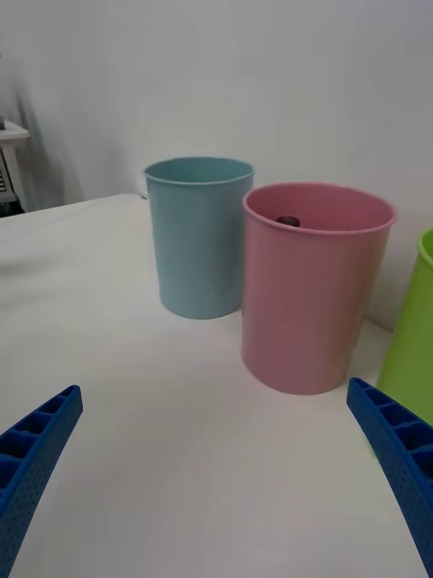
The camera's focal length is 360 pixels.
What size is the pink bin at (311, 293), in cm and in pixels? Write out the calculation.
Real span ≈ 26.5 cm
Edge pixels: (316, 394), (319, 184)
Span in the image = √((319 - 316)² + (394 - 184)²) = 210 px
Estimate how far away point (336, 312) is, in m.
0.373
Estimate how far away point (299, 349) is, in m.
0.405
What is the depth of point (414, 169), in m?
0.449
